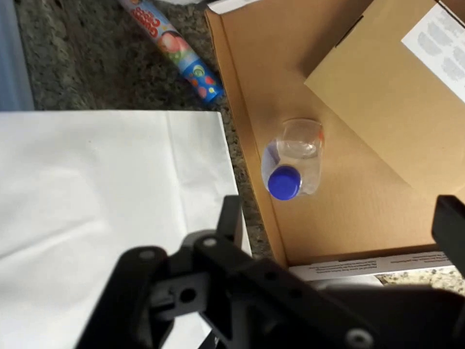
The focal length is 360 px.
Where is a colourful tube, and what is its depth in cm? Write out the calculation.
Position in the image: (175, 48)
Opposite edges: (164, 53), (182, 37)
Apparent size = sqrt((182 - 164)**2 + (53 - 37)**2) = 24 px
Real size ~ 3.0 cm
Distance from the camera = focal length * real size / apparent size = 360 * 3.0 / 24 = 45.0 cm
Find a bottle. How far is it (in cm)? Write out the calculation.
Position in the image: (295, 160)
Opposite edges: (262, 157), (321, 162)
Apparent size = sqrt((321 - 262)**2 + (162 - 157)**2) = 59 px
Real size ~ 6.4 cm
Distance from the camera = focal length * real size / apparent size = 360 * 6.4 / 59 = 39.1 cm
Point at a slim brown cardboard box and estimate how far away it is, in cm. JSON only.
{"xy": [412, 107], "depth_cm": 41.7}
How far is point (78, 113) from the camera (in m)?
0.235
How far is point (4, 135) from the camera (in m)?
0.186
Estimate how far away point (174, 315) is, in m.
0.115
